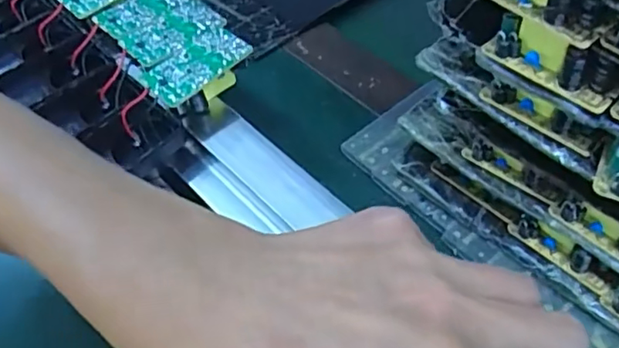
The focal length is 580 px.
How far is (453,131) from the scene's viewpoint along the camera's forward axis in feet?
1.179

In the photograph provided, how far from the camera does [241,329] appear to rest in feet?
0.592

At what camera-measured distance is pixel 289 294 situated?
0.621 feet

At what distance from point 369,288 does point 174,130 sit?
0.687ft

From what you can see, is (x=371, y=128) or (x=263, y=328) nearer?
(x=263, y=328)

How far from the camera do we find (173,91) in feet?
1.146

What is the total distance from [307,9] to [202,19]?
0.143 meters

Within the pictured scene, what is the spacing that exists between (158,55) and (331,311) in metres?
0.248

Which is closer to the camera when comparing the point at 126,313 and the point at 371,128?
the point at 126,313

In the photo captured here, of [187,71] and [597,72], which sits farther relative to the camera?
[187,71]

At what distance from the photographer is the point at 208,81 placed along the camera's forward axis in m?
0.352

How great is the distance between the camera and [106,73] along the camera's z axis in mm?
387

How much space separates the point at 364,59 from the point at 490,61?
19.9 centimetres

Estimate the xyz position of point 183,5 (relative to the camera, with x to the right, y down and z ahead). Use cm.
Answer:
(-8.7, -11.7, 40.4)

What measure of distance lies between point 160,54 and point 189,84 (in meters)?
0.040

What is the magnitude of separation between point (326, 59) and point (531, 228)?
0.741 ft

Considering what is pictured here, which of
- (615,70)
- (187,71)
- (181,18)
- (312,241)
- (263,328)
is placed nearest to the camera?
(263,328)

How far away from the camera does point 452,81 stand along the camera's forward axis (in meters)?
0.311

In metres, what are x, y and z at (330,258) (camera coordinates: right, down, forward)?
(0.007, 0.029, 0.200)

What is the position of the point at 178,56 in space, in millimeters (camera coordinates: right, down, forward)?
(-82, -74, 368)

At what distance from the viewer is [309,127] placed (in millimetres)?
438

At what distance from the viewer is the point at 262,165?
14.77 inches

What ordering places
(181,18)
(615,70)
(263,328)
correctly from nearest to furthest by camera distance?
(263,328), (615,70), (181,18)
